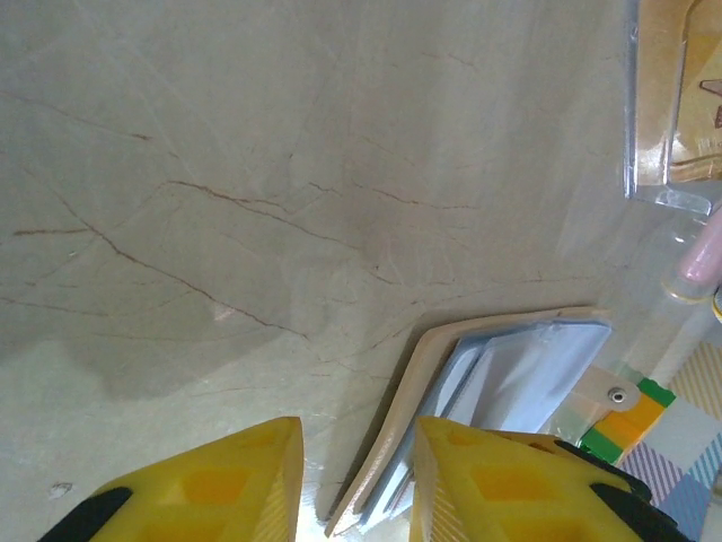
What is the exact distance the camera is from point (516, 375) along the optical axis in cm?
21.1

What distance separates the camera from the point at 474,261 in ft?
0.484

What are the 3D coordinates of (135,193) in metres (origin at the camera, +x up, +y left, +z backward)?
(0.013, 0.037, -0.074)

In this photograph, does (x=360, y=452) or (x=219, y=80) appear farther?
(x=360, y=452)

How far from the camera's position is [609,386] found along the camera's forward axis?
327 mm

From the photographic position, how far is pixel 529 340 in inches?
7.78

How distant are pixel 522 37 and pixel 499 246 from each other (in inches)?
2.60

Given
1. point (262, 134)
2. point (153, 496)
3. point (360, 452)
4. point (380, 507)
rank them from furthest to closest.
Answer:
point (380, 507) → point (360, 452) → point (262, 134) → point (153, 496)

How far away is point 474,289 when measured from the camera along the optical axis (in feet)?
0.514

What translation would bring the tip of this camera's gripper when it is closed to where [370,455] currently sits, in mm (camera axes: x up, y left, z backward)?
(-35, -5, -76)

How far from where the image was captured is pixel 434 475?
0.074m

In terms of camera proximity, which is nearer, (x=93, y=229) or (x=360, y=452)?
(x=93, y=229)

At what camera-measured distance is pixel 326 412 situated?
0.140 meters

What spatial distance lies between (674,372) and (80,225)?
70.6cm

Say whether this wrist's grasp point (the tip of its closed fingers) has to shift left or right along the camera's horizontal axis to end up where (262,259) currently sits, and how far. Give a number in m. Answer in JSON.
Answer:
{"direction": "left", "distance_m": 0.021}

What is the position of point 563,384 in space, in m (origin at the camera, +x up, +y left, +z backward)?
(-0.069, -0.128, -0.270)

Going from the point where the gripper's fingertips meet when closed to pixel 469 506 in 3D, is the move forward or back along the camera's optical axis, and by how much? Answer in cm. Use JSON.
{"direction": "back", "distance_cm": 3.4}

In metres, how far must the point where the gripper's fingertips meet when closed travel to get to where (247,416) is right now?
0.039

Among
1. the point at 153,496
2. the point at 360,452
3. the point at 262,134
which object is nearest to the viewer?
the point at 153,496

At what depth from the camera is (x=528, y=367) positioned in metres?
0.215

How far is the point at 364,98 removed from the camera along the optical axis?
91 millimetres

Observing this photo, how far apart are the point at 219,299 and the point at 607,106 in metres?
0.141

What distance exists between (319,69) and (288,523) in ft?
0.267

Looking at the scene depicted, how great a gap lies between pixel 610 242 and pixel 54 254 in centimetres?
22.4

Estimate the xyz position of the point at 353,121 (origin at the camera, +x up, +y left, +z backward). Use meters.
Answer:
(0.031, 0.000, -0.092)

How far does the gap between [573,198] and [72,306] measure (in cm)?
16.4

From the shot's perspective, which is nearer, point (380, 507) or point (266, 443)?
point (266, 443)
